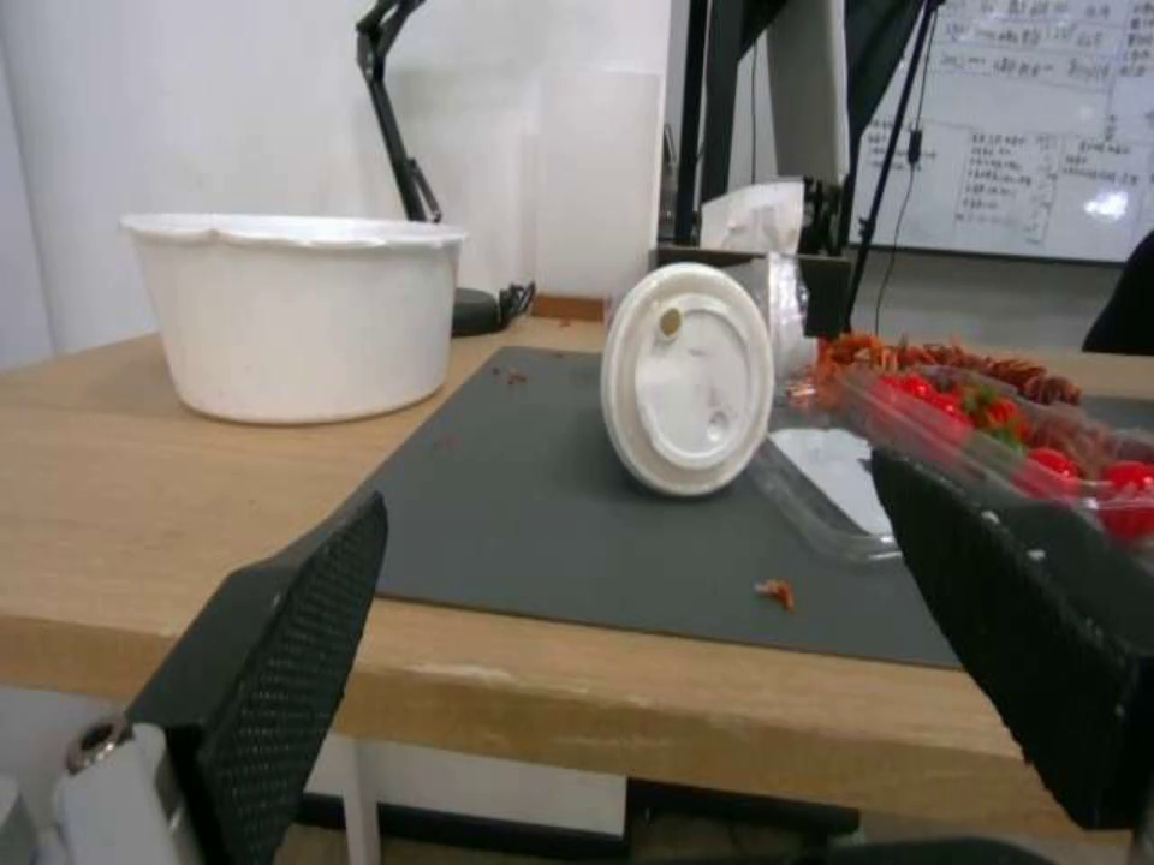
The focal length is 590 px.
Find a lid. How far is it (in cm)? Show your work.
Pixel: (686, 364)
Edges: (601, 379), (772, 379)
Span in pixels = 772 - 601 = 171 px
Real span ≈ 8.7 cm
Depth = focal length × real span / span in pixels = 590 × 8.7 / 171 = 30.0 cm
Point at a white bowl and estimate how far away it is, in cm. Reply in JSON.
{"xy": [298, 320], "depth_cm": 35.0}
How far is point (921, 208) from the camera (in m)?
2.301
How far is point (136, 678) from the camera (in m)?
0.202
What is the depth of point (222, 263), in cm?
33.4
